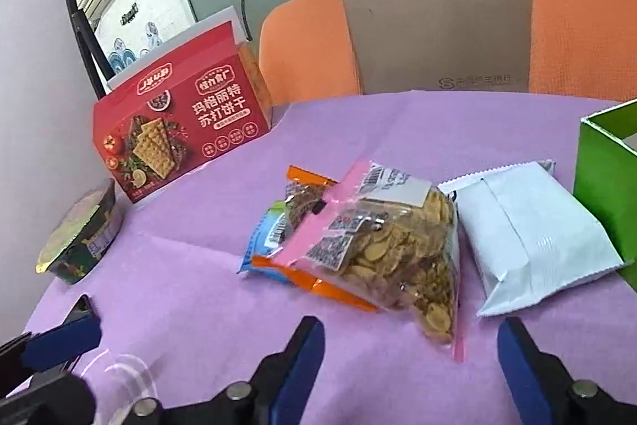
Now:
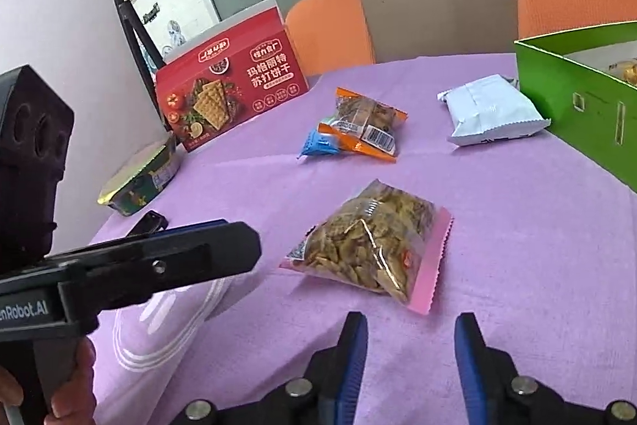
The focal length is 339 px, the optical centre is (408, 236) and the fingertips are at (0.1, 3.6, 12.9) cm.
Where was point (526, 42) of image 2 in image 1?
[592, 118]
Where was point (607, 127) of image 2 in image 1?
out of view
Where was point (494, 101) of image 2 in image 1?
[546, 227]
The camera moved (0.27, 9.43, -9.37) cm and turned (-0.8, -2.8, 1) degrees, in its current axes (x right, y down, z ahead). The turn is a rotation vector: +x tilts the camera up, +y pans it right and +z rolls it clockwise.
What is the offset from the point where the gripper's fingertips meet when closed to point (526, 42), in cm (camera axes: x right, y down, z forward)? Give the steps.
In image 1: (592, 118)
Lens distortion: large, but it mostly cancels out here
Without the rotation = (592, 118) rotated by (0.8, 2.8, -1) degrees = (613, 106)
Disparity in x = 613 - 526 = 87 px
Pixels from centre = 613 - 408 = 205 px
Depth = (focal length × move right - pixels from centre × move ahead) / disparity = (339 × 0.27 - 205 × (-9.37)) / 87 = (91.53 - (-1920.85)) / 87 = 2012.38 / 87 = 23.1 cm
Right of the camera ≈ 9.6 cm
Down from the camera ≈ -15.8 cm
From the fingertips = (right, down, depth) - fingertips = (9.6, -15.8, 23.1) - (0.1, 3.6, 12.9) = (9.5, -19.4, 10.2) cm
Between the fingers? no
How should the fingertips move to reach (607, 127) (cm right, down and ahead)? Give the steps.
In image 1: out of view, so can't triangulate
Estimated depth ≈ 17.7 cm
Right of the camera ≈ 12.4 cm
Down from the camera ≈ -6.8 cm
From the fingertips = (right, down, depth) - fingertips = (12.4, -6.8, 17.7) - (0.1, 3.6, 12.9) = (12.3, -10.4, 4.8) cm
Between the fingers? no
